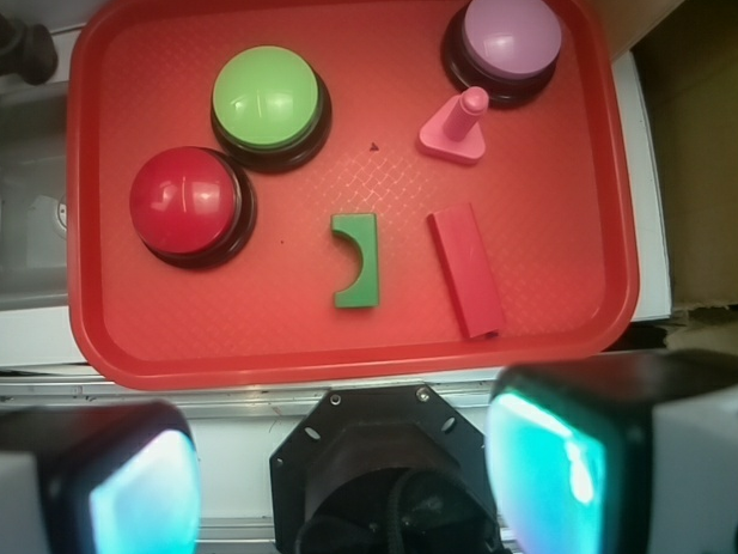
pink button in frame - True
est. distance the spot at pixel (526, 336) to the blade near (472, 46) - Not visible
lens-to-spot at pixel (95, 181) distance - 27.1 centimeters
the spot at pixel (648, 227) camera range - 31.0 centimeters
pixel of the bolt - (457, 128)
